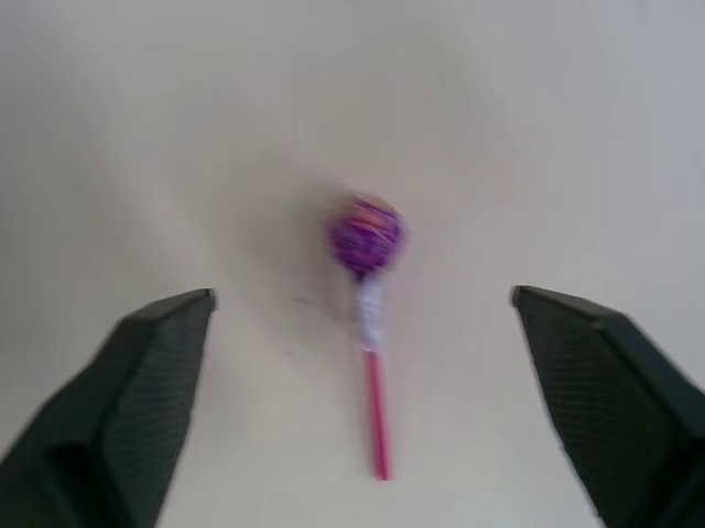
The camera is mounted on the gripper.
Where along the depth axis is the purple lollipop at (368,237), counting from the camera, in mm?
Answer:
128 mm
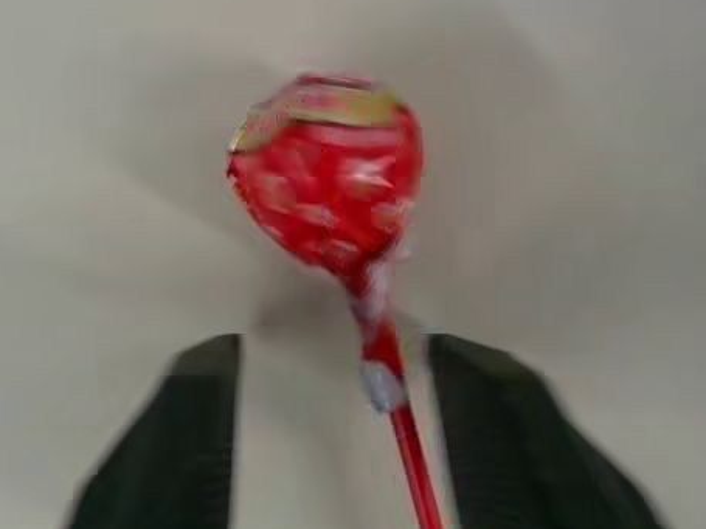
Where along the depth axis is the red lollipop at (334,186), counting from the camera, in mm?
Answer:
80 mm
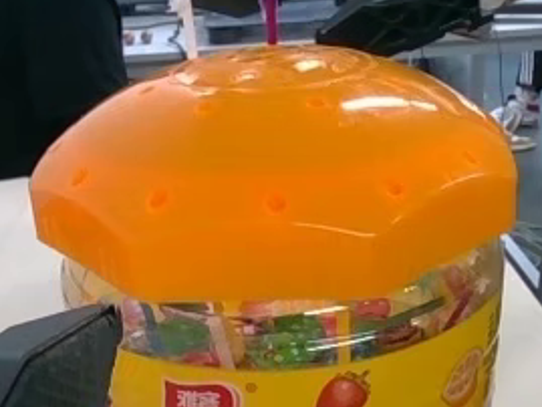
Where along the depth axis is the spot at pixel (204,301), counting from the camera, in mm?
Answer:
195 mm
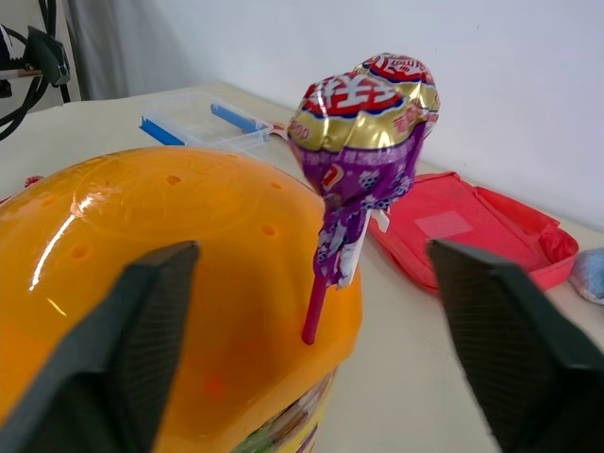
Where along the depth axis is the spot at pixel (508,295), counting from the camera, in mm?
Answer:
69 mm
